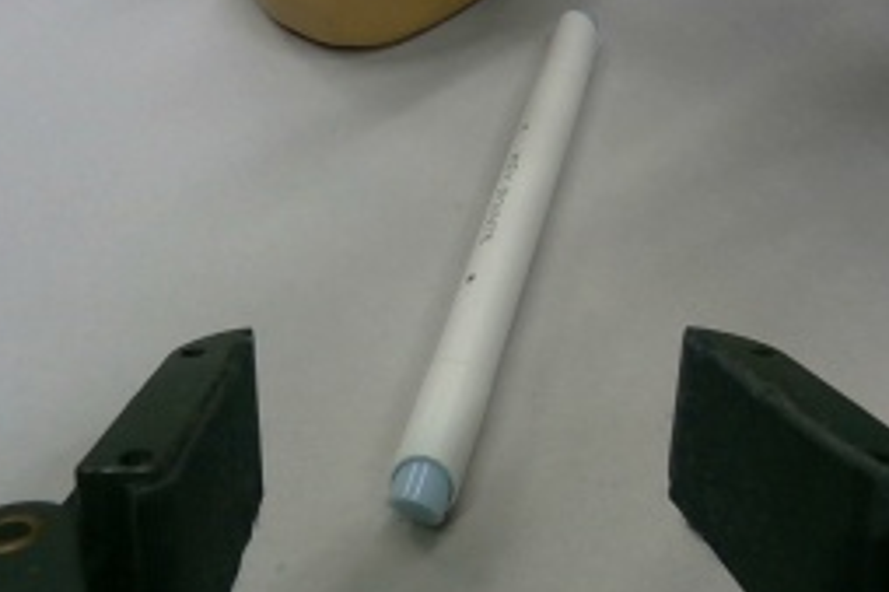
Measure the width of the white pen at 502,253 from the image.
0.5 in
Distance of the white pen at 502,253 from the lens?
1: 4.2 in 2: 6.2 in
2
